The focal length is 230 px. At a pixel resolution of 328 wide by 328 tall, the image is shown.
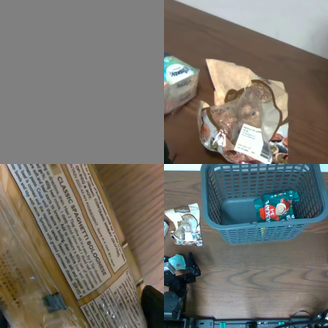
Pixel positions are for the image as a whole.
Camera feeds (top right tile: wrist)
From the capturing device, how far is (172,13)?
57.8cm

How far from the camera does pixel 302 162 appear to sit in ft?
1.020

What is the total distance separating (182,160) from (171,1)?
48.1 centimetres

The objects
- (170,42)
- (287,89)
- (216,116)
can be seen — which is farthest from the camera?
(170,42)

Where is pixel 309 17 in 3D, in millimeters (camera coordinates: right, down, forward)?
(160, -162, 561)

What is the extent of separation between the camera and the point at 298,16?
0.568 m

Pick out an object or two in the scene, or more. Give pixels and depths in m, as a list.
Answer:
- bag [248, 129]: 0.303 m

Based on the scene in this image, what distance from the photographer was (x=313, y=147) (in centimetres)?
33.8

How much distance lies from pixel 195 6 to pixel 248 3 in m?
0.148

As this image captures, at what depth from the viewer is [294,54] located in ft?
1.885

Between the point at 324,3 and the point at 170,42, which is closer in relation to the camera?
the point at 170,42

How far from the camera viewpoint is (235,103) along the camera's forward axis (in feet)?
1.076

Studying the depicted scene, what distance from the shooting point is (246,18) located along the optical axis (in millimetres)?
613

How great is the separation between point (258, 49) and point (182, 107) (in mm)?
257

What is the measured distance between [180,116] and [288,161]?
0.512 ft

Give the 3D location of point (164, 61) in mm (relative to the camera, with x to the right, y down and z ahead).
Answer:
(-105, -28, 323)

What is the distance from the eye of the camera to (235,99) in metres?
0.334
